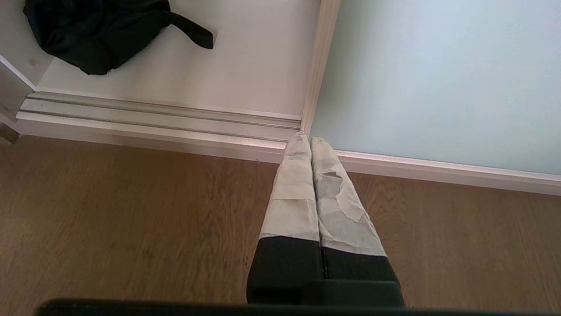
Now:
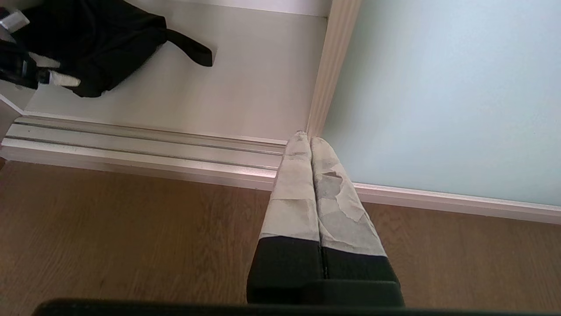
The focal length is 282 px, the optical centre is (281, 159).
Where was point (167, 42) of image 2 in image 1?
[170, 25]
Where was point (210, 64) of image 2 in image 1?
[211, 46]
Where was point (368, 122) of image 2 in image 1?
[361, 80]
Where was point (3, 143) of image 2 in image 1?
[17, 116]
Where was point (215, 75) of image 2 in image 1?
[217, 56]
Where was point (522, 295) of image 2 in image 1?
[509, 258]
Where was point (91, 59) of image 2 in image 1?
[101, 37]
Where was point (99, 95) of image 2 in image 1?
[105, 72]
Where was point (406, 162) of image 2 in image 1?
[398, 125]
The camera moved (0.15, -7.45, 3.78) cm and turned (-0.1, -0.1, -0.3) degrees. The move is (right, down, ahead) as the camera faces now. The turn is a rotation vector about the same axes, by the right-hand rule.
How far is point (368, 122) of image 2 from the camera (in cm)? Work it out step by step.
Match in image 1: (361, 80)
Lens distortion: small
With the camera's turn undone = (361, 80) rotated by (0.1, 0.1, 0.3) degrees = (362, 80)
Shift in y = 80 - 122 = -42 px
Pixels from centre = 80 - 159 = -79 px
Depth = (focal length · move down - pixels from centre · move ahead) / shift = (282 · (-7.45) - (-79) · 3.78) / (-42) = (-2100.9 - (-298.62)) / (-42) = -1802.28 / (-42) = 42.9 cm
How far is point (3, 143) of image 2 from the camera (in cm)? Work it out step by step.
Match in image 1: (17, 116)
Lens distortion: small
With the camera's turn undone = (17, 116) rotated by (0.1, 0.1, 0.3) degrees = (18, 114)
Shift in y = 114 - 143 = -29 px
Pixels from centre = 114 - 159 = -45 px
Depth = (focal length · move down - pixels from centre · move ahead) / shift = (282 · (-7.45) - (-45) · 3.78) / (-29) = (-2100.9 - (-170.1)) / (-29) = -1930.8 / (-29) = 66.6 cm
